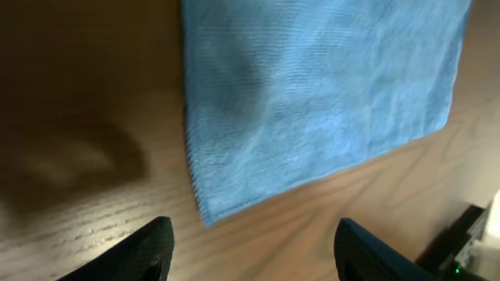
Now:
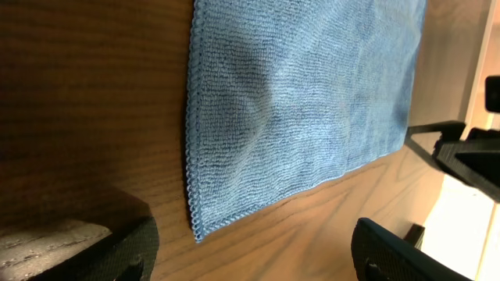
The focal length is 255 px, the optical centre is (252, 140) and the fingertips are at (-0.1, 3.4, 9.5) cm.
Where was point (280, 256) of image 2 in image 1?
[296, 237]
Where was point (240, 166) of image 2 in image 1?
[243, 162]
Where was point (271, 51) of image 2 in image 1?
[265, 56]
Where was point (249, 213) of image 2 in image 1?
[257, 201]
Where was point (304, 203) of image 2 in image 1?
[319, 190]
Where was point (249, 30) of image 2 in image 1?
[238, 40]
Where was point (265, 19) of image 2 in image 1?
[253, 27]
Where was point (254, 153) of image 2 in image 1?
[256, 149]
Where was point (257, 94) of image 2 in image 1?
[254, 96]
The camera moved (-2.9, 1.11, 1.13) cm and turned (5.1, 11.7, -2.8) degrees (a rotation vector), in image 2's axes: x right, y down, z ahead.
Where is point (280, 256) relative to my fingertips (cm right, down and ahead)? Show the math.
In image 1: (296, 237)
Lens distortion: small
Corrected for the turn = (296, 237) rotated by (-5.1, -11.7, 2.8) degrees = (239, 263)
Parallax in x = 239 - 280 = -41 px
Pixels from centre = 239 - 252 = -13 px
Depth = (focal length · move right - pixels from centre · move ahead) / parallax = (255 · (-2.9) - (-13) · 1.13) / (-41) = (-739.5 - (-14.69)) / (-41) = -724.81 / (-41) = 17.7 cm
Right of the camera = (x - centre x) · depth / focal length = (280 - 252) · 17.7 / 255 = 1.9 cm
Down from the camera = (y - centre y) · depth / focal length = (256 - 140) · 17.7 / 255 = 8.1 cm
Offset = (right, down, depth) - fingertips = (1.9, 8.1, 17.7) - (-0.1, 3.4, 9.5) = (2.0, 4.7, 8.2) cm
Between the fingers? no
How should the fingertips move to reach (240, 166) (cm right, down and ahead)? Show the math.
In image 1: (243, 162)
Lens distortion: small
Corrected for the turn = (243, 162) rotated by (-5.1, -11.7, 2.8) degrees = (188, 184)
Parallax in x = 188 - 240 = -52 px
Pixels from centre = 188 - 252 = -64 px
Depth = (focal length · move right - pixels from centre · move ahead) / parallax = (255 · (-2.9) - (-64) · 1.13) / (-52) = (-739.5 - (-72.32)) / (-52) = -667.18 / (-52) = 12.8 cm
Right of the camera = (x - centre x) · depth / focal length = (240 - 252) · 12.8 / 255 = -0.6 cm
Down from the camera = (y - centre y) · depth / focal length = (166 - 140) · 12.8 / 255 = 1.3 cm
Offset = (right, down, depth) - fingertips = (-0.6, 1.3, 12.8) - (-0.1, 3.4, 9.5) = (-0.5, -2.1, 3.3) cm
Between the fingers? no
